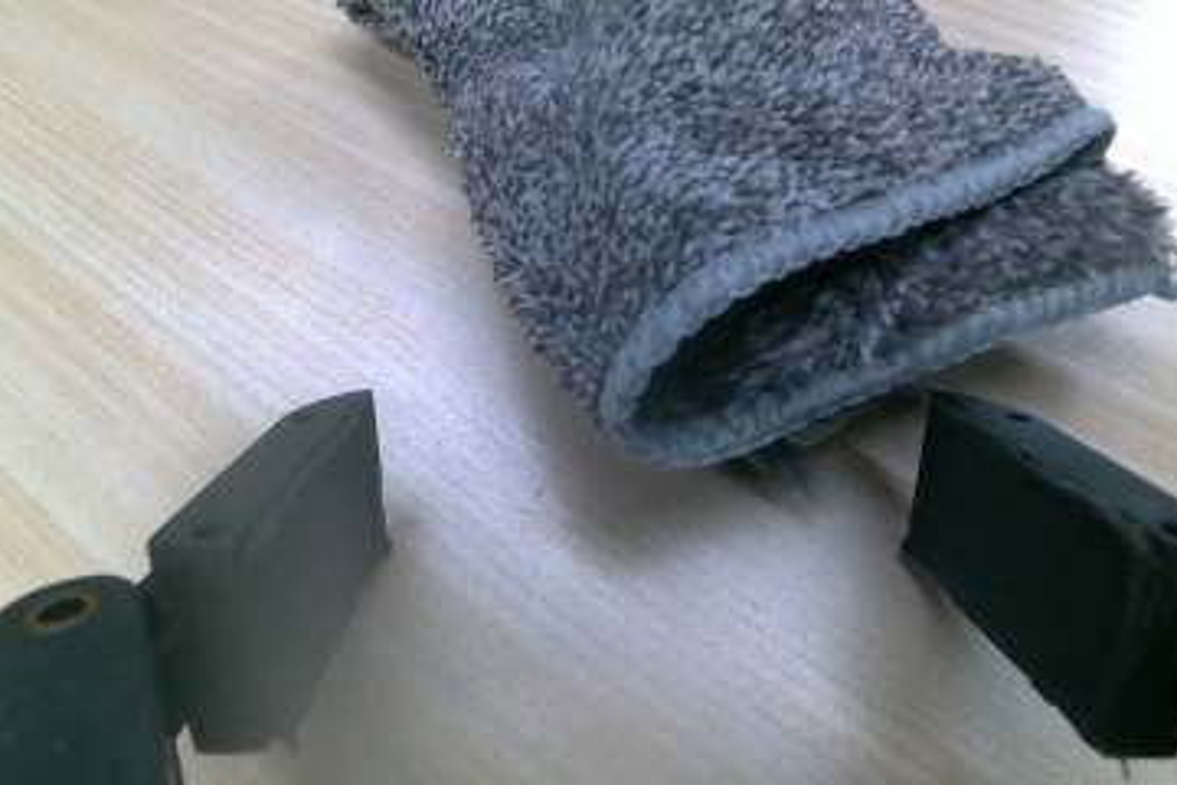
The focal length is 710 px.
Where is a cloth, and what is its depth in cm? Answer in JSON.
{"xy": [776, 197], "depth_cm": 8.1}
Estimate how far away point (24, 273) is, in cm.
12.8
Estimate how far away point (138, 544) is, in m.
0.10
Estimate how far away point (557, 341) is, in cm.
9.1
